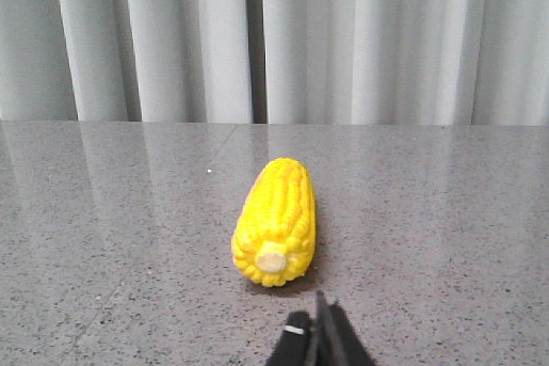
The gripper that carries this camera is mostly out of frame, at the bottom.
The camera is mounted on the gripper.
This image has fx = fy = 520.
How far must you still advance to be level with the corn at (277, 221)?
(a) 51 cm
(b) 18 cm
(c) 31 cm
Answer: b
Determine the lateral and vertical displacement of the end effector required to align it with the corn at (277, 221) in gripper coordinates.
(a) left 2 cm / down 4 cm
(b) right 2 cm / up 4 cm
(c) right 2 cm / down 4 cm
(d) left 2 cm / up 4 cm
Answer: a
